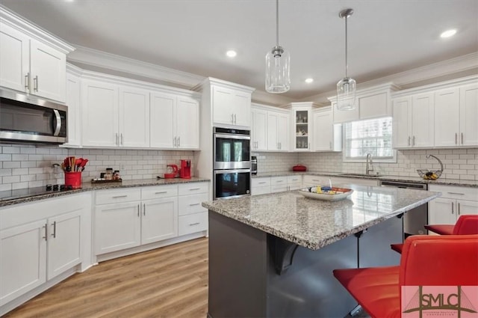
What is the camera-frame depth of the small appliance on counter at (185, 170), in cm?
374.8
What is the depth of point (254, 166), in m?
4.605
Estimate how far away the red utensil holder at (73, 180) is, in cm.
265.0
